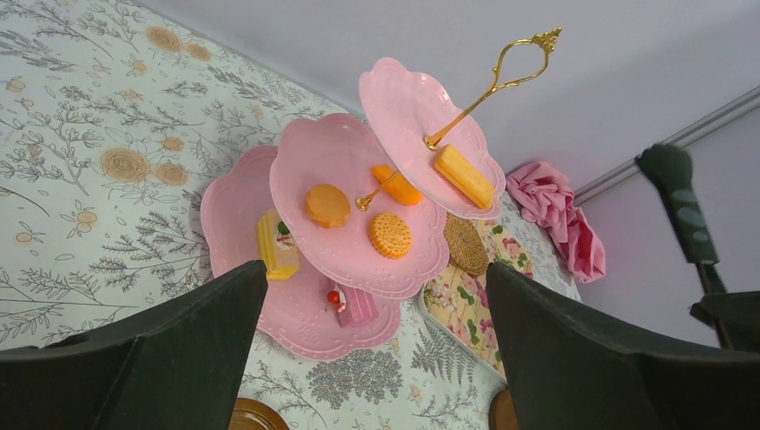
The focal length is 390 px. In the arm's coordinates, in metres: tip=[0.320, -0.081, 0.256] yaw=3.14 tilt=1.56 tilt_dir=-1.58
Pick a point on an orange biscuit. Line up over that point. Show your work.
Orange biscuit: pixel (389, 228)
Going straight down, the gripper lands at: (194, 402)
Offset right in the picture ≈ 0.107 m
Offset up in the picture ≈ 0.150 m
Picture right, in the arm's axes = (cos(yaw), sin(yaw)) = (cos(3.14), sin(3.14)) = (-1.000, 0.002)
Picture up, in the arm's axes = (-sin(yaw), cos(yaw)) = (-0.002, -1.000)
Move = offset right × picture right + offset up × picture up = 0.107 × (-1.000, 0.002) + 0.150 × (-0.002, -1.000) = (-0.107, -0.150) m
Target = tip + move = (0.320, -0.081) + (-0.107, -0.150) = (0.213, -0.231) m
Distance to move = √((-0.107)² + (-0.150)²) = 0.184 m
Lined up before moving (within 0.02 m)? 0.184 ≥ 0.02, so no
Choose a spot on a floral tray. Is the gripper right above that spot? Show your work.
Floral tray: pixel (452, 297)
Going straight down, the gripper lands at: (194, 402)
Offset right in the picture ≈ 0.305 m
Offset up in the picture ≈ 0.185 m
Picture right, in the arm's axes = (cos(yaw), sin(yaw)) = (cos(3.14), sin(3.14)) = (-1.000, 0.002)
Picture up, in the arm's axes = (-sin(yaw), cos(yaw)) = (-0.002, -1.000)
Move = offset right × picture right + offset up × picture up = 0.305 × (-1.000, 0.002) + 0.185 × (-0.002, -1.000) = (-0.305, -0.184) m
Target = tip + move = (0.320, -0.081) + (-0.305, -0.184) = (0.015, -0.265) m
Distance to move = √((-0.305)² + (-0.184)²) = 0.356 m
Lined up (within 0.02 m)? 0.356 ≥ 0.02, so no
